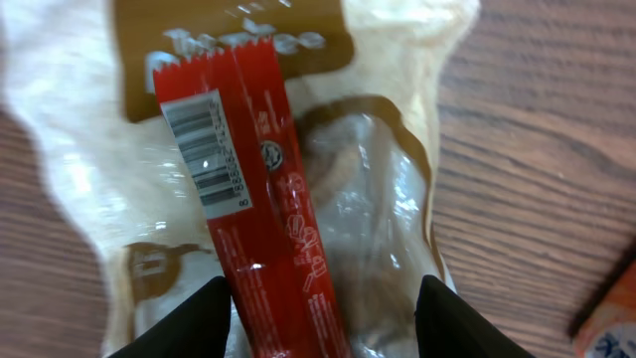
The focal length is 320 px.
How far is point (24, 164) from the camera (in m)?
0.118
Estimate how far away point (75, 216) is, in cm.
12.1
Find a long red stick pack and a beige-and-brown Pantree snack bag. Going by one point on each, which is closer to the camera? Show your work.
Long red stick pack: pixel (222, 97), depth ~ 7.8 cm
Beige-and-brown Pantree snack bag: pixel (363, 50), depth ~ 11.3 cm
Depths: 7.8 < 11.3
Closer to the camera: long red stick pack
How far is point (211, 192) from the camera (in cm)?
8.2
